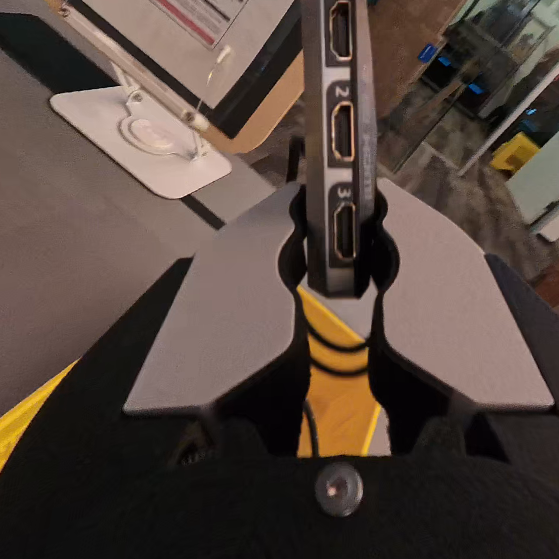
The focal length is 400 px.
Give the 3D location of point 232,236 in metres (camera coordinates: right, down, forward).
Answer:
(-0.011, -0.012, 0.104)

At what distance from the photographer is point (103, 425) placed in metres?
0.071

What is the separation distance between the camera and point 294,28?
1.360 ft

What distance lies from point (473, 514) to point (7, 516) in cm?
5.8

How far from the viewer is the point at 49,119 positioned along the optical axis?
1.818ft

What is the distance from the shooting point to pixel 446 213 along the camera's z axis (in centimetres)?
289.0

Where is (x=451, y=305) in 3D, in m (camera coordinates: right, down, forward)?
(0.035, 0.005, 0.079)

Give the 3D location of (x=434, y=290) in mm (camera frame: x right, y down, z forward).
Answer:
(33, 2, 82)

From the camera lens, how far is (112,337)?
0.085 m

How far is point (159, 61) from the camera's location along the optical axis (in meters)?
0.464

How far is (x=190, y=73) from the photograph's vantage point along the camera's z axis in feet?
1.505

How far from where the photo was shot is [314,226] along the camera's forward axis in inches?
4.16

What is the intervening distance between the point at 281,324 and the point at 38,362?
0.372 meters

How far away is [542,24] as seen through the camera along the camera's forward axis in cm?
334.0
